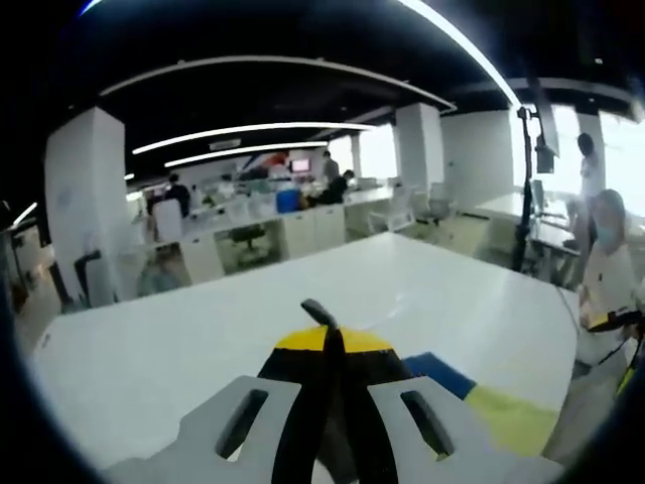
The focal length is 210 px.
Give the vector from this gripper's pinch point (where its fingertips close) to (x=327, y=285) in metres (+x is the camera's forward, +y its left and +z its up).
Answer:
(0.665, 0.013, -0.134)

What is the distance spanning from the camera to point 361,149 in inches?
252.04

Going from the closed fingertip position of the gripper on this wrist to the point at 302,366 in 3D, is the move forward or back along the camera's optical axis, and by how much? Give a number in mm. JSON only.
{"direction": "back", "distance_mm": 51}

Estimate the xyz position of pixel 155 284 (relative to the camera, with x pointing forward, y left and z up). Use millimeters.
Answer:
(1810, 2038, -560)

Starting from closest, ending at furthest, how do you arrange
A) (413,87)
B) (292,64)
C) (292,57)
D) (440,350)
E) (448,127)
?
(440,350)
(292,57)
(292,64)
(413,87)
(448,127)

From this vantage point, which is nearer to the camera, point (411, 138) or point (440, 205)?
point (440, 205)

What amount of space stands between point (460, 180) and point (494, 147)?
1231mm

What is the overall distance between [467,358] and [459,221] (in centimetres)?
459.9

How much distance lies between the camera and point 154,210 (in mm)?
1622

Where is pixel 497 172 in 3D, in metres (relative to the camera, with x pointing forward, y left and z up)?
(3.416, -3.571, 1.367)

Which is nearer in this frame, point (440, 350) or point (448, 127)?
point (440, 350)

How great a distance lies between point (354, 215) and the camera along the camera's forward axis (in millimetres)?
3388

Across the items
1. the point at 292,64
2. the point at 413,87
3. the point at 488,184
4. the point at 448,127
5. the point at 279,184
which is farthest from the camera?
the point at 279,184

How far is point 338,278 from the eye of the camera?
2.736 feet

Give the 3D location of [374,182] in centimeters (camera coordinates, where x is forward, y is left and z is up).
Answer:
(484.2, -101.2, 128.0)

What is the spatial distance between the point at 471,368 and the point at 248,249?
3262 millimetres

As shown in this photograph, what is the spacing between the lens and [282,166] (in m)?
5.953

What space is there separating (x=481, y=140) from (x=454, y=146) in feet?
2.443

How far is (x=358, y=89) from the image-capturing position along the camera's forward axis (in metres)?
3.200

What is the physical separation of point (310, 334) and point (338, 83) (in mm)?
3833

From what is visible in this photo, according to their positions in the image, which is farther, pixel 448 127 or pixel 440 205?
pixel 448 127

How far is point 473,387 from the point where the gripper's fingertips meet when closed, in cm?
40.4

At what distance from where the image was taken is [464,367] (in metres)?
0.338

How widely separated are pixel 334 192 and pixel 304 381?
9.155 ft

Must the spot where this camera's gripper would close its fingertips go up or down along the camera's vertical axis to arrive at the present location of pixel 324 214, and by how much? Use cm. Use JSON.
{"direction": "up", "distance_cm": 31.6}

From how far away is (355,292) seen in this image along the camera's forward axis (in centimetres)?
72.0

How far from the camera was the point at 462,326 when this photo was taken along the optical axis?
466 mm
